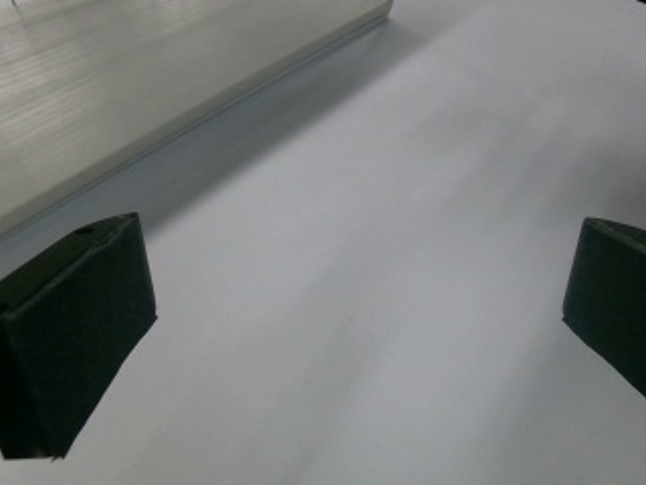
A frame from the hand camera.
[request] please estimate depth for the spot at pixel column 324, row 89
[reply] 294 mm
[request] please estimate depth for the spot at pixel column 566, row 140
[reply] 293 mm
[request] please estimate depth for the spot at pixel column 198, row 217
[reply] 224 mm
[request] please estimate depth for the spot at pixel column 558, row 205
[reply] 257 mm
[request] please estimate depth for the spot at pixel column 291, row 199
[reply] 238 mm
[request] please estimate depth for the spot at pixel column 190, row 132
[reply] 258 mm
